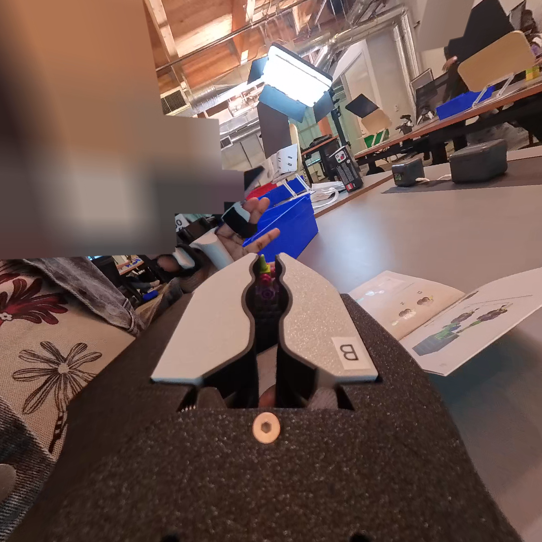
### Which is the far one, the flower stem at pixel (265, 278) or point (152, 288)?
point (152, 288)

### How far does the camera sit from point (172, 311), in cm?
8.6 cm

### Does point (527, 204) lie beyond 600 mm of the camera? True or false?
false

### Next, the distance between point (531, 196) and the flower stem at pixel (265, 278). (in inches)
16.4 in

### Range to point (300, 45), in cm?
405.7 cm

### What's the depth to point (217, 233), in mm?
294 mm

